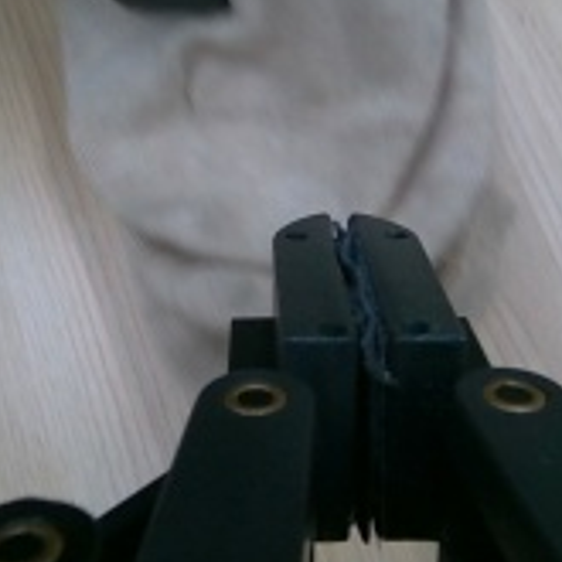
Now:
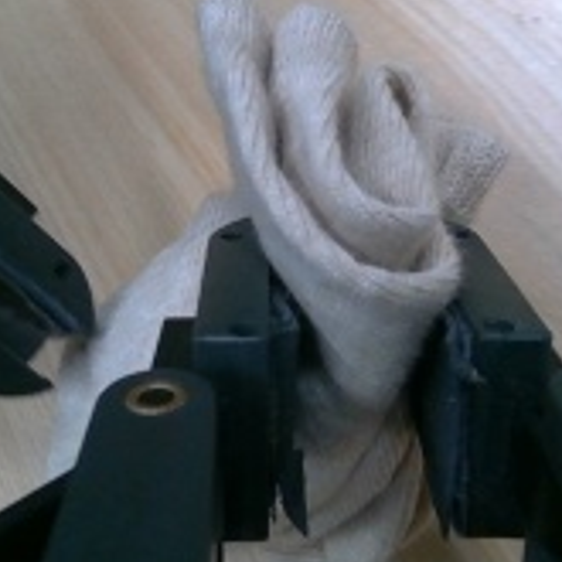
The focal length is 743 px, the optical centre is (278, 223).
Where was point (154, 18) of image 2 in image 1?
out of view
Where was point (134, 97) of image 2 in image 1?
out of view
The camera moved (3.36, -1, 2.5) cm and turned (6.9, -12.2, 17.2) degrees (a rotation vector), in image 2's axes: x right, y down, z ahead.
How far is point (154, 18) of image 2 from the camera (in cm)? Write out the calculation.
Same point in image 1: out of view, so can't triangulate
Estimated depth ≈ 18.3 cm
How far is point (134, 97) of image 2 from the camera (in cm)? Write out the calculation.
Same point in image 1: out of view, so can't triangulate
Estimated depth ≈ 17.5 cm
